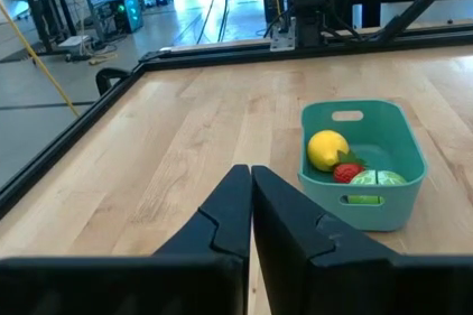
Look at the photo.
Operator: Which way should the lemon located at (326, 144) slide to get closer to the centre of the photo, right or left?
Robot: left
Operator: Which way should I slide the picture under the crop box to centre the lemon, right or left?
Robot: left
